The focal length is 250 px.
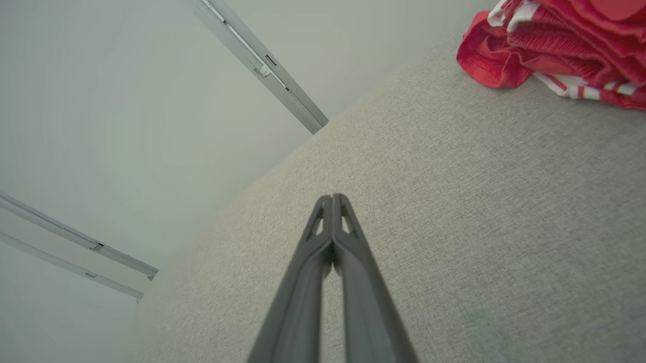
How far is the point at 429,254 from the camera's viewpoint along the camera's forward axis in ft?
0.601

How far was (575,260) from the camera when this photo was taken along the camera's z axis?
0.428ft

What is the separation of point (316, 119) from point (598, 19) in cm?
70.7

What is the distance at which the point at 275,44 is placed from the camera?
0.682 metres

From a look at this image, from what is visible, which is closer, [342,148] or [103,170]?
[342,148]

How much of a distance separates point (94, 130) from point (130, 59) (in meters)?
0.277

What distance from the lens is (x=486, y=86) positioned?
24.1cm

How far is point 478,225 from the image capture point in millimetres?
172

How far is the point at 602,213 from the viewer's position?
132mm

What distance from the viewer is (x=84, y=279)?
942 millimetres

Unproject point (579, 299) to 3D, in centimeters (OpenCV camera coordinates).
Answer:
(13.1, 6.1, 12.2)

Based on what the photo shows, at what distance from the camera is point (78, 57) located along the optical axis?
635 millimetres

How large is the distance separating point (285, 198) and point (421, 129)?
20.7 cm

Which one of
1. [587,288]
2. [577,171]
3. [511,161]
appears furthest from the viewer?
[511,161]

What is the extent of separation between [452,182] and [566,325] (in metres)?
0.111

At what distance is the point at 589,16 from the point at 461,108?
0.373 feet

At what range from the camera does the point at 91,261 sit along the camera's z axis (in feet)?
3.289

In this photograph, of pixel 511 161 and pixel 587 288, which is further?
pixel 511 161

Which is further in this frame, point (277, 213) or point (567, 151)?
point (277, 213)

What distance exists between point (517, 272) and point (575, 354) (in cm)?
4.4

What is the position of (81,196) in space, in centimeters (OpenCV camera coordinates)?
(-87.9, 5.6, 88.8)

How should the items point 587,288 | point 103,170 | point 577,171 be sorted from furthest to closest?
point 103,170 > point 577,171 > point 587,288

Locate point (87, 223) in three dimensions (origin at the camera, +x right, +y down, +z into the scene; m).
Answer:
(-0.930, 0.166, 0.964)
